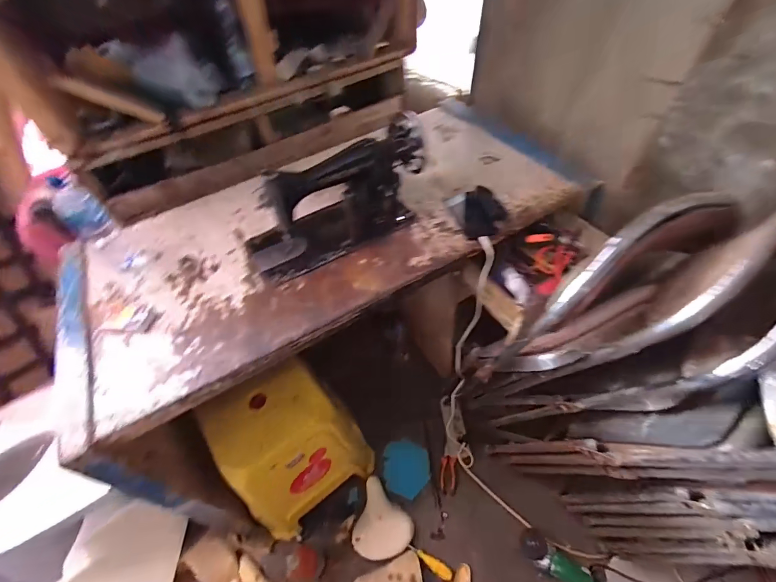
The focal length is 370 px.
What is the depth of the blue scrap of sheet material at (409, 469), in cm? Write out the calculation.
Opposite edges: (406, 439), (407, 499)
Real size ≈ 19.5 cm
Size in pixels = √((407 - 406)² + (499 - 439)²) = 60 px
Distance from the camera = focal length · real size / size in pixels = 370 · 19.5 / 60 = 120.2 cm
